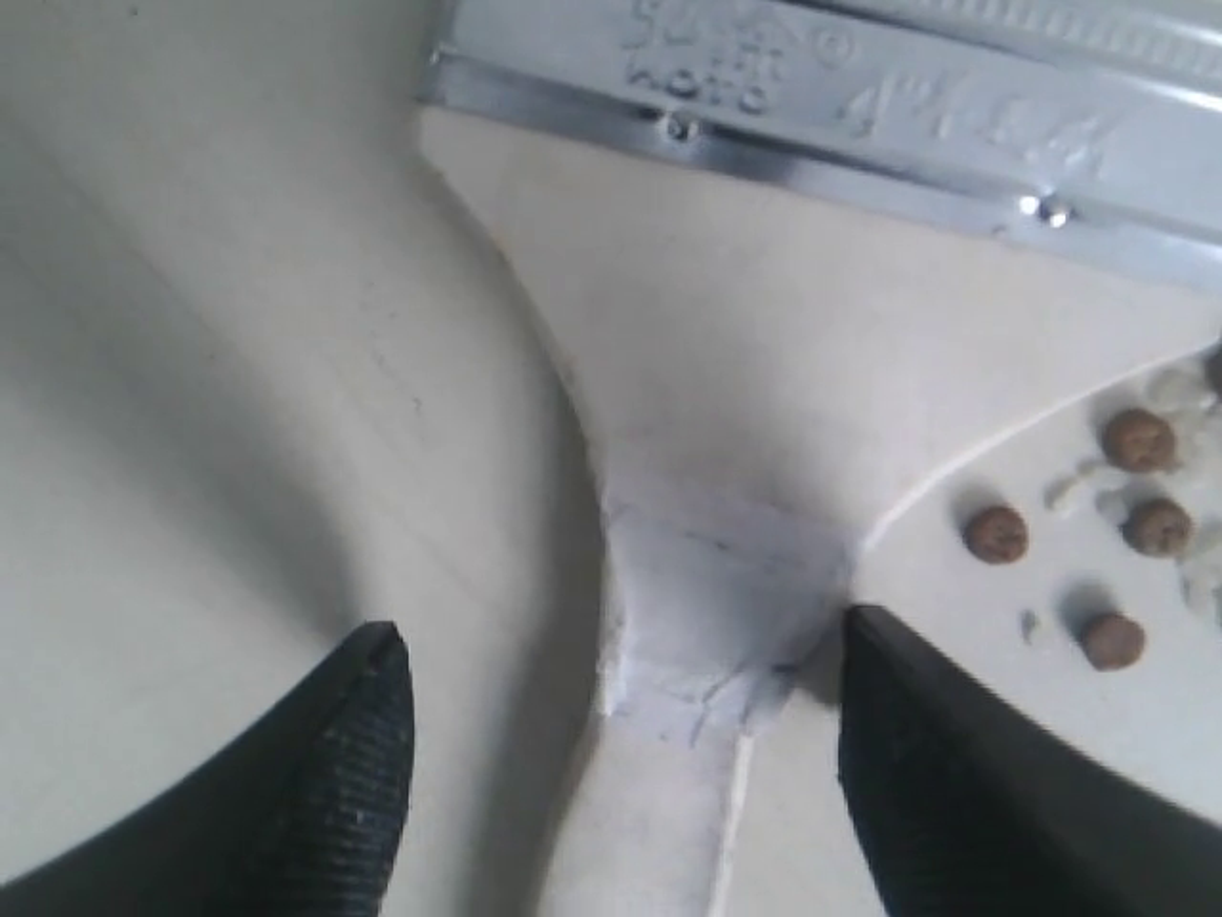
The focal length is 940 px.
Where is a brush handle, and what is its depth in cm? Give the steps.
Pixel: (652, 820)
Edge pixels: (567, 811), (732, 842)
Span in pixels = √((732 - 567)² + (842 - 811)²) = 168 px
Real span ≈ 2.1 cm
Distance from the camera = focal length × real span / span in pixels = 940 × 2.1 / 168 = 11.8 cm
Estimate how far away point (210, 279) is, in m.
0.121
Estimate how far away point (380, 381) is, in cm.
12.3
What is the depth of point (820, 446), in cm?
10.9
